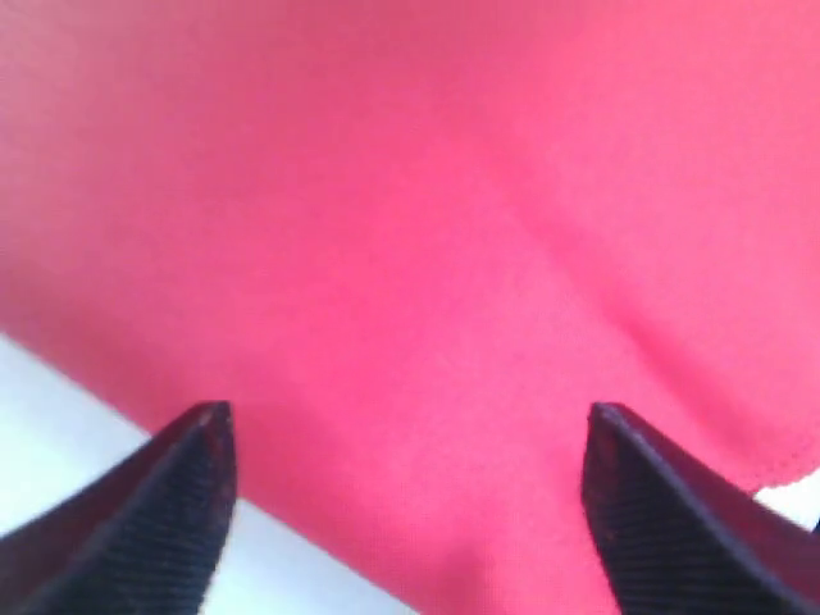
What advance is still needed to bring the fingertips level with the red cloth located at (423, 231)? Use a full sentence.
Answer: The axial distance from the jaws to the red cloth located at (423, 231) is 1.8 in.
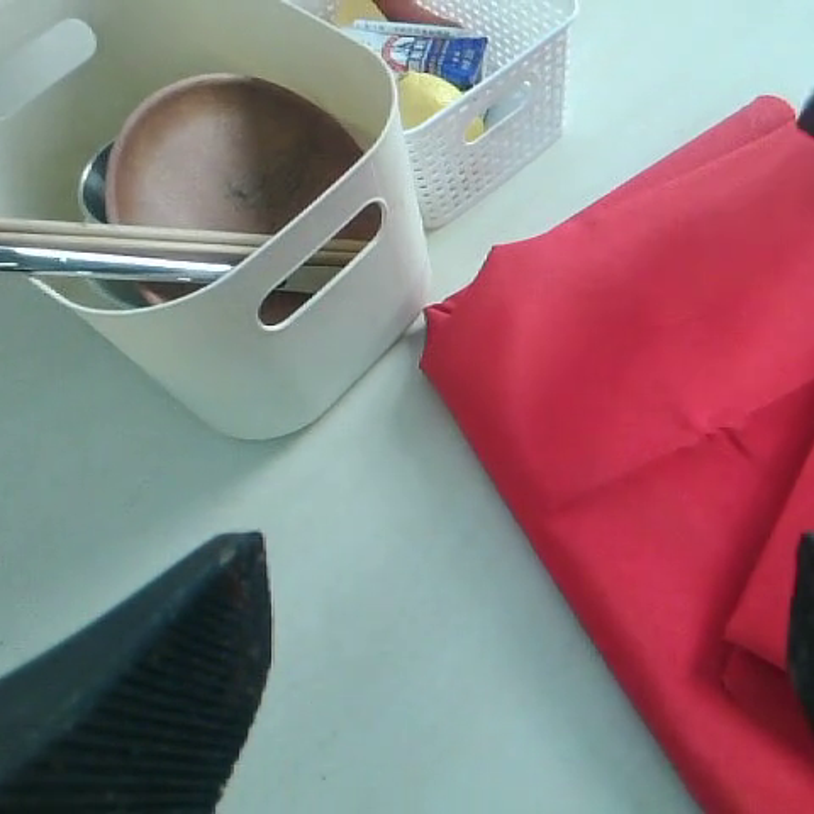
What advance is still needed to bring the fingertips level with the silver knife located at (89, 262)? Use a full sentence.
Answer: The axial distance from the jaws to the silver knife located at (89, 262) is 9.3 in.
